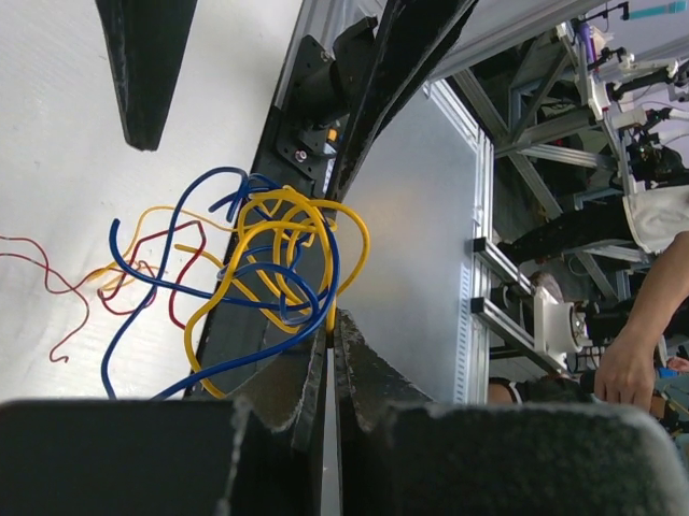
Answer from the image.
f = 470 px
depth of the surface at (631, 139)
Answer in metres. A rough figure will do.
3.15 m
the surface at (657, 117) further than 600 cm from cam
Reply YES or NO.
NO
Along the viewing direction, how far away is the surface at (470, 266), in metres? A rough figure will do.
0.89 m
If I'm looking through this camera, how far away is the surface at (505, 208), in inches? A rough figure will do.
129 in
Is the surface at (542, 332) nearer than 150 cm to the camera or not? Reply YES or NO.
YES
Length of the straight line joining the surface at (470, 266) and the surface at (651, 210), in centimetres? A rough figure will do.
239 cm
